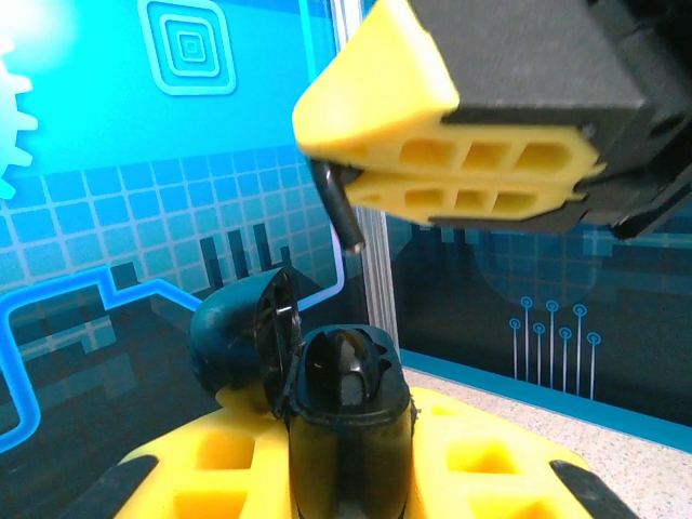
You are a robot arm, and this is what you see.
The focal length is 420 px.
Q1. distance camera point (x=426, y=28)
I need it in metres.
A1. 0.082 m

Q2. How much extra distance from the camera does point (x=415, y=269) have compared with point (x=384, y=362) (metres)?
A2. 0.672 m

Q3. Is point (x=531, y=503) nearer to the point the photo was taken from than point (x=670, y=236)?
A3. yes

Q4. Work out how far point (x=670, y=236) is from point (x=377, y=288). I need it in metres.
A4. 0.450 m

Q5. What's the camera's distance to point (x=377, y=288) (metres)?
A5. 0.793 m

